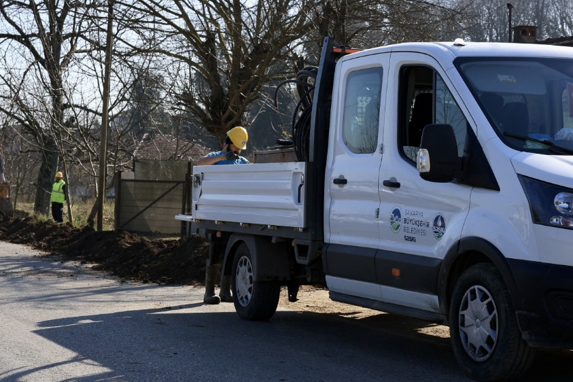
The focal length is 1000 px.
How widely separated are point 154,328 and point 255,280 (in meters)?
1.09

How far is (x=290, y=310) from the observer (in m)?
11.5

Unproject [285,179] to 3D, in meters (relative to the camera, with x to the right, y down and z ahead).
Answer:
(-0.01, -0.11, 9.37)

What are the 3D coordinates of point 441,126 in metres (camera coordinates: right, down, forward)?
(1.09, -0.45, 7.02)

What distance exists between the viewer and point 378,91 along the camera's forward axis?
327 inches

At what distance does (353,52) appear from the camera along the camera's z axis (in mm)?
9054

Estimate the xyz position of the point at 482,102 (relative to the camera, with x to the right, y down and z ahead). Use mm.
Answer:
(1419, -636, 7222)

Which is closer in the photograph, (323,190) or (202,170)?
(323,190)

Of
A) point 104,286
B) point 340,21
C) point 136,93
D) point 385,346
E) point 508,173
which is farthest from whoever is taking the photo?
point 136,93

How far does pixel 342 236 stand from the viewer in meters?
8.57

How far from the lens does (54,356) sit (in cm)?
821

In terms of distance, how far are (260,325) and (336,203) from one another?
2.09 m

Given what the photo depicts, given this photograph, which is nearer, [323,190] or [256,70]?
[323,190]

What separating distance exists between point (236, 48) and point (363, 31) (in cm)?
272

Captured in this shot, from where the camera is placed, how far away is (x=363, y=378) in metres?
7.30

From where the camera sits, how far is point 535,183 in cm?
648

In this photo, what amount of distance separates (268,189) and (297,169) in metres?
0.68

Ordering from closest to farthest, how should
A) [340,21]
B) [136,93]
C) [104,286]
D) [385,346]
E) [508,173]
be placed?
1. [508,173]
2. [385,346]
3. [104,286]
4. [340,21]
5. [136,93]

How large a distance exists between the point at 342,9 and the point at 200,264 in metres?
5.44

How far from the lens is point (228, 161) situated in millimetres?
12145

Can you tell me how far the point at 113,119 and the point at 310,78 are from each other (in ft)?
53.5

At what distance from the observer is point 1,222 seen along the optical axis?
29.0 m

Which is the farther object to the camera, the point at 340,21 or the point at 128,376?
the point at 340,21
